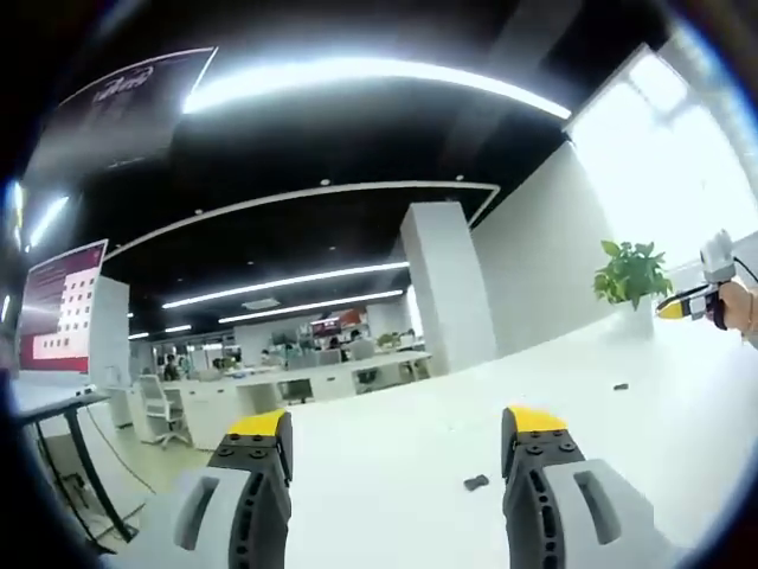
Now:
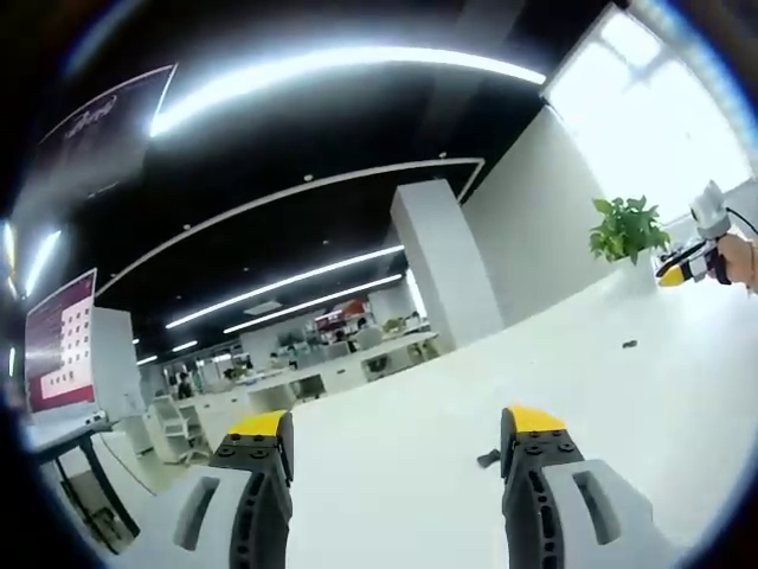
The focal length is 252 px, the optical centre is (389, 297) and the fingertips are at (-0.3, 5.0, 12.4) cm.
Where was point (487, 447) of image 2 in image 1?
[473, 472]
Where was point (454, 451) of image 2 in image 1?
[447, 470]
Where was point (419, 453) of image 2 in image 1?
[410, 469]
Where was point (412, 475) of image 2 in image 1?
[402, 490]
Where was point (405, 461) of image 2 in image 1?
[396, 475]
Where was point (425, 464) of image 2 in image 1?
[416, 480]
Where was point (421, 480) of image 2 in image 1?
[410, 495]
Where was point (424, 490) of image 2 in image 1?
[414, 504]
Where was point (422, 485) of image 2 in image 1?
[411, 500]
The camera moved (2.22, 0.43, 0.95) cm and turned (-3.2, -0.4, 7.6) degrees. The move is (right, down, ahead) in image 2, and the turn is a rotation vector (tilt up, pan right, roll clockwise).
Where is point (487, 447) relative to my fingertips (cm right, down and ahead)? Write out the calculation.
Same point in image 1: (473, 472)
Lens distortion: too large to triangulate
Depth by eye ≈ 26.5 cm
Right of the camera ≈ 12.7 cm
Down from the camera ≈ 19.4 cm
Offset = (right, down, depth) - fingertips = (12.7, 19.4, 26.5) - (-0.3, 5.0, 12.4) = (13.0, 14.4, 14.1) cm
Would the fingertips close on that exact spot? no
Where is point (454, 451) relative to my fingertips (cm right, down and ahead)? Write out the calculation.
Same point in image 1: (447, 470)
Lens distortion: too large to triangulate
Depth by eye ≈ 29.0 cm
Right of the camera ≈ 8.8 cm
Down from the camera ≈ 21.0 cm
Offset = (right, down, depth) - fingertips = (8.8, 21.0, 29.0) - (-0.3, 5.0, 12.4) = (9.1, 16.0, 16.6) cm
Would the fingertips close on that exact spot? no
